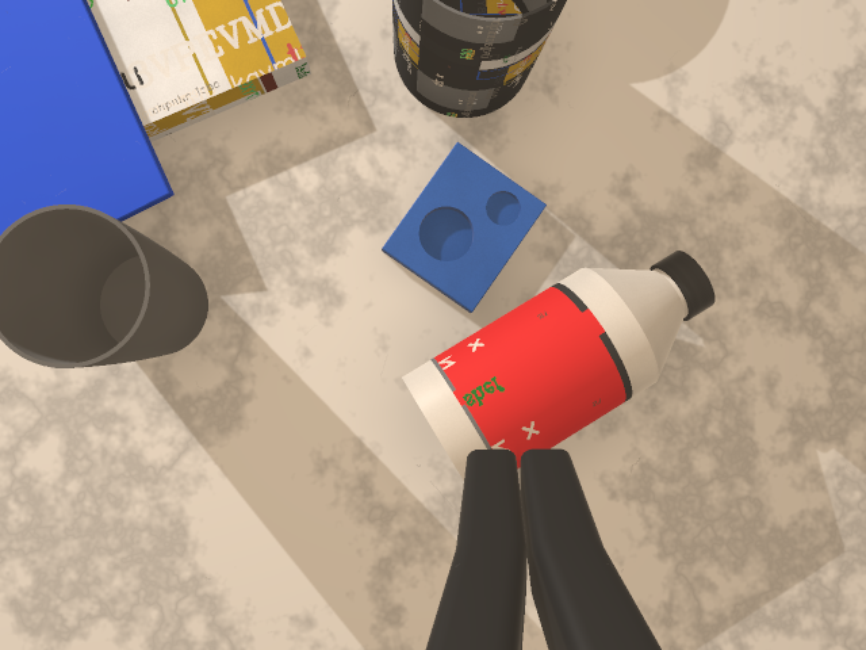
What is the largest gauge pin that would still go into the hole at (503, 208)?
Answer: about 17 mm
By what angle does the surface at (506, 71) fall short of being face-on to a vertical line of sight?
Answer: about 89 deg
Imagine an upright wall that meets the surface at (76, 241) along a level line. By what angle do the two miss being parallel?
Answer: about 2 deg
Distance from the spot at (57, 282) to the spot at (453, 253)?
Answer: about 177 mm
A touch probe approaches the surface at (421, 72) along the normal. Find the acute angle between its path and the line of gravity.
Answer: about 89 deg
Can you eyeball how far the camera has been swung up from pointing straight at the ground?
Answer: about 4 deg
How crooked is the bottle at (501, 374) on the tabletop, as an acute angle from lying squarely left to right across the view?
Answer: about 31 deg
